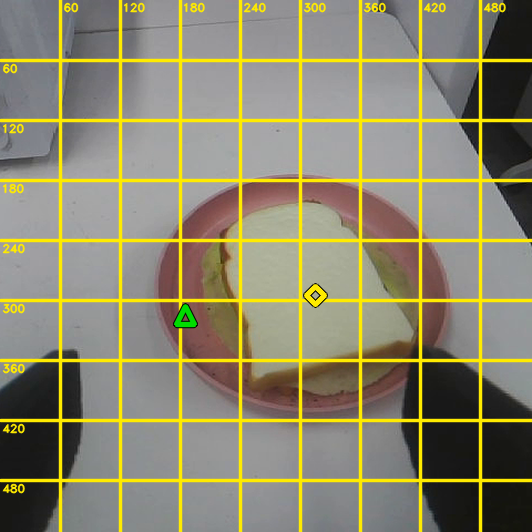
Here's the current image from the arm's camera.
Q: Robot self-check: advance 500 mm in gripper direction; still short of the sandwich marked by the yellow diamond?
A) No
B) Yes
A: A
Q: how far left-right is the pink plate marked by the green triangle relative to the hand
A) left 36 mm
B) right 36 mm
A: A
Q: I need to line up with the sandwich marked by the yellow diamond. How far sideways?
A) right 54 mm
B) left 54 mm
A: A
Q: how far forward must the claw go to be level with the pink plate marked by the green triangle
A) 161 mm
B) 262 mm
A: B
